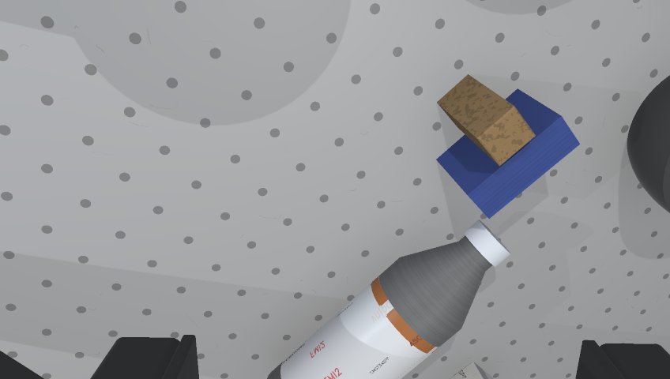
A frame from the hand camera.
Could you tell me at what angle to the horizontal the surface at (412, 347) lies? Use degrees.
8

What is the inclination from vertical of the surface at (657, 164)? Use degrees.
2

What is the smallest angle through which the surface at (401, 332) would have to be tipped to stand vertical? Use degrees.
58

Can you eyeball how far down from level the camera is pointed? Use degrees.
58

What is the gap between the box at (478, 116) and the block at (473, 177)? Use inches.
0.3

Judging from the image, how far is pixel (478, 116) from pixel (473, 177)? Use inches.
1.6

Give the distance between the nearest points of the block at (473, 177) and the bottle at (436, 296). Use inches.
0.6

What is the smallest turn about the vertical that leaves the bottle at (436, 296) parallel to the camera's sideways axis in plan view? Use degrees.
44

